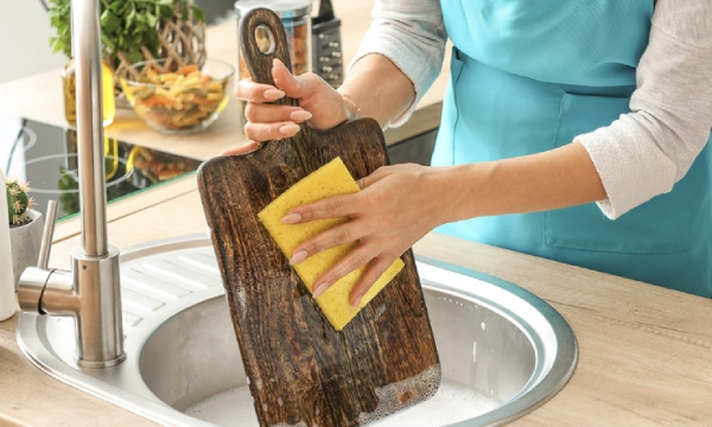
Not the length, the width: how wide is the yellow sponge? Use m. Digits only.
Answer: 0.12
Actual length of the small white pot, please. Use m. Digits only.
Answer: 0.09
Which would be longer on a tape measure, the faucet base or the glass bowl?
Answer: glass bowl
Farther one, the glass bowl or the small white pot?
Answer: glass bowl
